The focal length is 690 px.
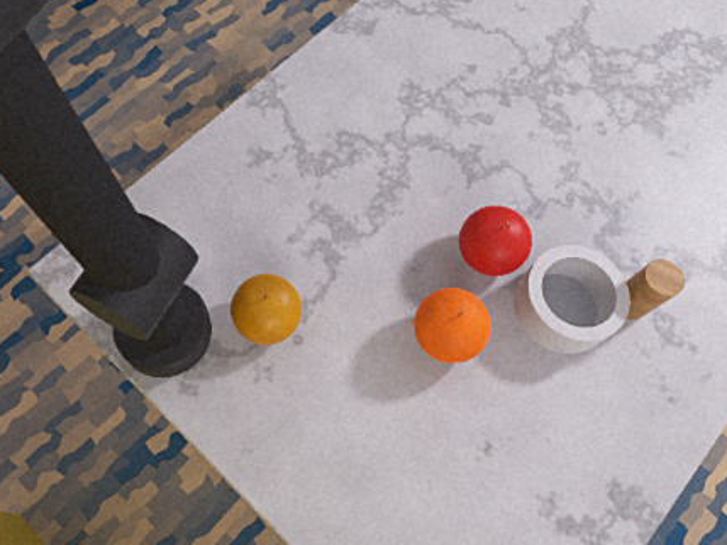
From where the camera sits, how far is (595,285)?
2.470 feet

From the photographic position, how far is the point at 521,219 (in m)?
0.721

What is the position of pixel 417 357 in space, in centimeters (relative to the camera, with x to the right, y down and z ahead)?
(5.5, 8.8, 72.0)

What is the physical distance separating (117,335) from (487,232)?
0.381m

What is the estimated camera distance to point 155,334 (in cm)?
60.9

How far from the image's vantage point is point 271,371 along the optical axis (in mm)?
697

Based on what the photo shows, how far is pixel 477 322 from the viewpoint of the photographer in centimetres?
67.0

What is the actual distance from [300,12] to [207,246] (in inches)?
48.11

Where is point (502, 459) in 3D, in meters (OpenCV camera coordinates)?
(0.134, 0.182, 0.691)

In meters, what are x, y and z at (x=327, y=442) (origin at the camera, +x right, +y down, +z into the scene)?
(-0.035, 0.166, 0.677)

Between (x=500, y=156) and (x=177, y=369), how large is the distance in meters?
0.443

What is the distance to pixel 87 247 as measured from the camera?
0.447 meters

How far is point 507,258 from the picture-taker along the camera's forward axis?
70.9 cm

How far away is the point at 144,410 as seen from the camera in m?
1.356

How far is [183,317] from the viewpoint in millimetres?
640
